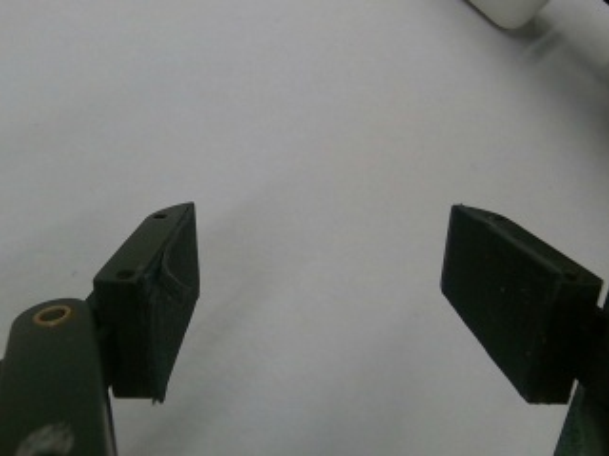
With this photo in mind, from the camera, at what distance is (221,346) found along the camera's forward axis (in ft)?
0.496

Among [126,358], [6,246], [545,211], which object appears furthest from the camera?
[545,211]

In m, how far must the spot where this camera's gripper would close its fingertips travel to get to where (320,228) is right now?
0.080

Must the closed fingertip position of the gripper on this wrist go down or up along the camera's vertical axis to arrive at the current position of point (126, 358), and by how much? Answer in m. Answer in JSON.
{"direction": "down", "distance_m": 0.021}

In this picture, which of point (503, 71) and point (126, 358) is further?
point (503, 71)

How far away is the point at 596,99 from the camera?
35.4cm

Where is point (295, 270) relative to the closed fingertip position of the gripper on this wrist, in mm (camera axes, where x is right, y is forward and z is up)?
(-7, 65, -16)

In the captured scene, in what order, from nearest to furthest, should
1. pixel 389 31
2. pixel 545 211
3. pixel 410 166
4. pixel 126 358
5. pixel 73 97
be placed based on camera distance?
pixel 126 358
pixel 73 97
pixel 410 166
pixel 545 211
pixel 389 31

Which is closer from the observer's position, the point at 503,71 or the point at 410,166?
the point at 410,166

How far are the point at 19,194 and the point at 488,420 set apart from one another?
211 millimetres

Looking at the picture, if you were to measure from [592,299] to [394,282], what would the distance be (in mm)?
121

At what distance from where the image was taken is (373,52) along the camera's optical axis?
271 millimetres

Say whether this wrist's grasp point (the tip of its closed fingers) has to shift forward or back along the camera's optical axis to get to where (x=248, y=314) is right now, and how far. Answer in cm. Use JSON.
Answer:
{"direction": "forward", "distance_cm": 4.9}

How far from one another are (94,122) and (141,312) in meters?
0.135

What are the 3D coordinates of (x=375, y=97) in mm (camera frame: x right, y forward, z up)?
(42, 250, 78)

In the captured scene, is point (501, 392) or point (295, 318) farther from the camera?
point (501, 392)

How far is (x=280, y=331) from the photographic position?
0.534ft

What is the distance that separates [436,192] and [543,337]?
6.42 inches

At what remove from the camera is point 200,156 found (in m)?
0.185

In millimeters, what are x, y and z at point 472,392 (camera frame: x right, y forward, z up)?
(73, 185, -72)

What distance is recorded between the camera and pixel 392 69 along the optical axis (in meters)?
0.270

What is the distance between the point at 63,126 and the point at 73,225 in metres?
0.046

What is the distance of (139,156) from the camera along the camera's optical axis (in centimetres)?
17.3

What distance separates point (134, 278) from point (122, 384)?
21 mm

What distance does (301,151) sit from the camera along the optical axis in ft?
0.686

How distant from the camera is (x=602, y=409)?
6.9 centimetres

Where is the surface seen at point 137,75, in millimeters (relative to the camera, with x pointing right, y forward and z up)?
(-80, 192, 73)
